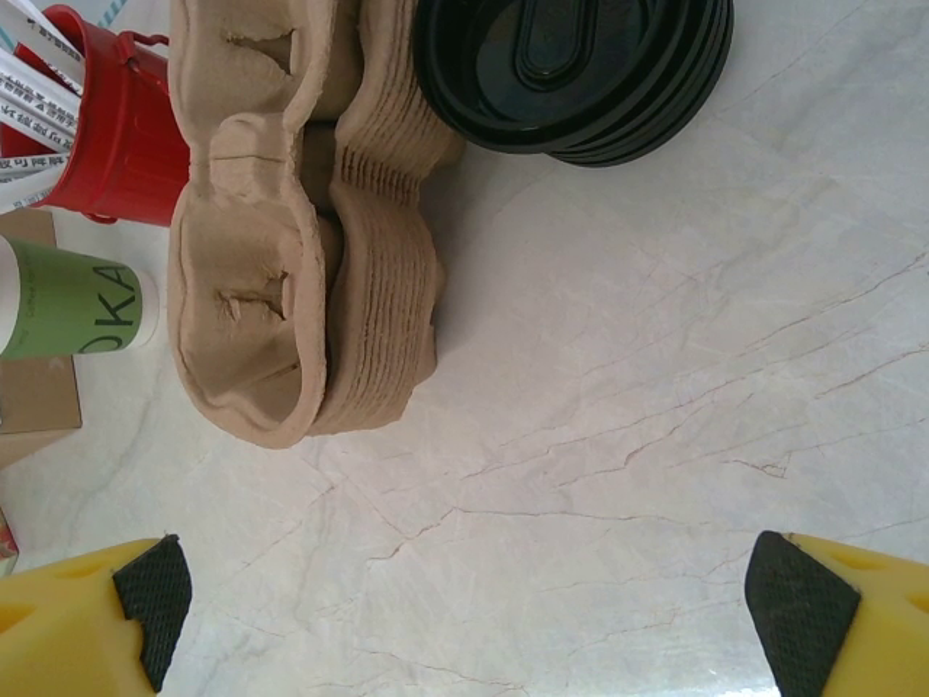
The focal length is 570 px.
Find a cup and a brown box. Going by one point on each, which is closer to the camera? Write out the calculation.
Cup: pixel (68, 304), depth ≈ 36.4 cm
Brown box: pixel (39, 410), depth ≈ 46.4 cm
Comparison: 36.4 < 46.4
Closer to the camera: cup
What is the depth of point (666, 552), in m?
0.229
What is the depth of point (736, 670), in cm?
21.5
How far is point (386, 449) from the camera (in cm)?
30.7
